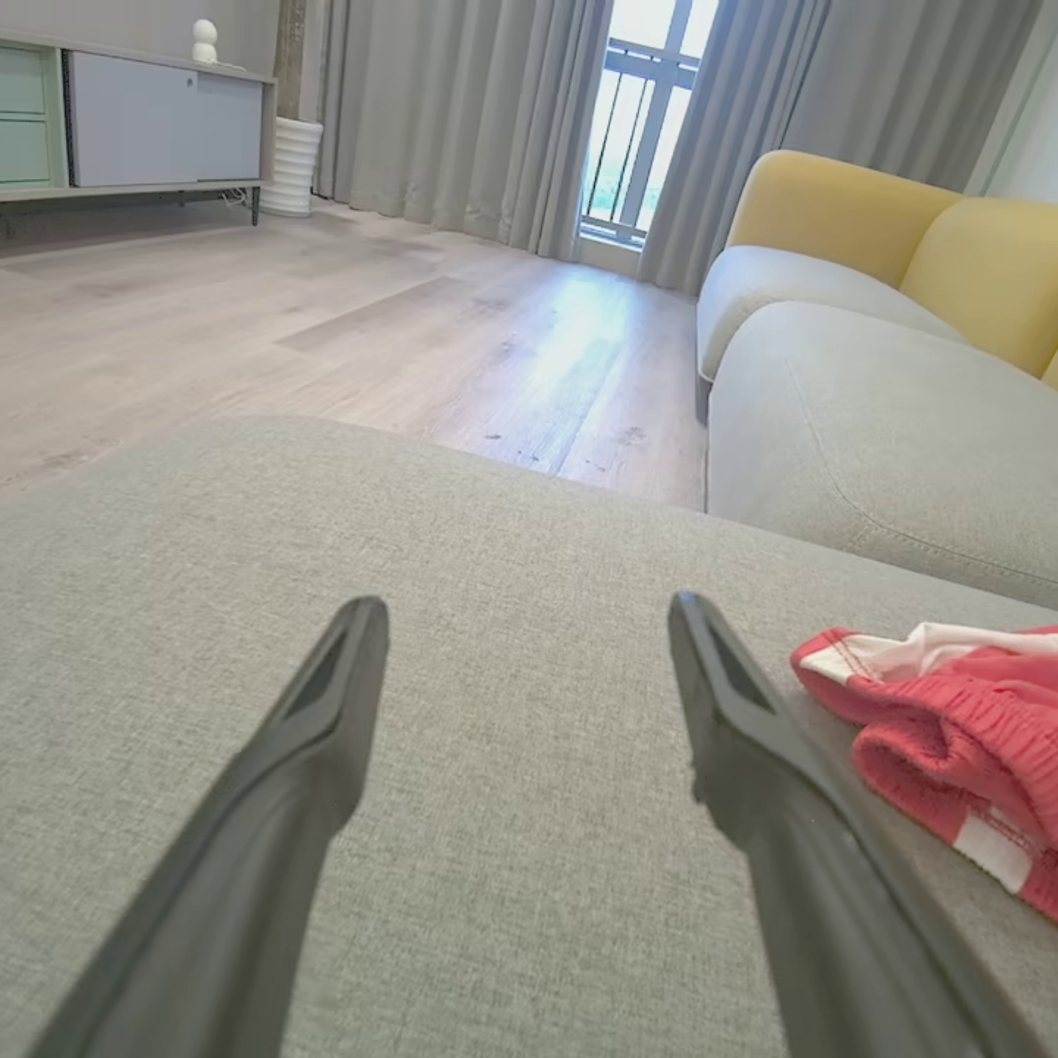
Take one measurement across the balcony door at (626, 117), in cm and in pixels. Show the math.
Actual size ≈ 42.6 cm
Edges: (592, 111), (681, 128)
Size in pixels = sqrt((681 - 592)^2 + (128 - 111)^2) = 91 px
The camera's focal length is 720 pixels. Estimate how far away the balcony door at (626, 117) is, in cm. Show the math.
Depth = focal length * actual size / size in pixels = 720 * 42.6 / 91 = 337.1 cm
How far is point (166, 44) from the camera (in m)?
2.33
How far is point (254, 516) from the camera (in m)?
0.32
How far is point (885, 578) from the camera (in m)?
0.39
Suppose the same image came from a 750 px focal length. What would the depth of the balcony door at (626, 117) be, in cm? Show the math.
Depth = focal length * actual size / size in pixels = 750 * 42.6 / 91 = 351.1 cm
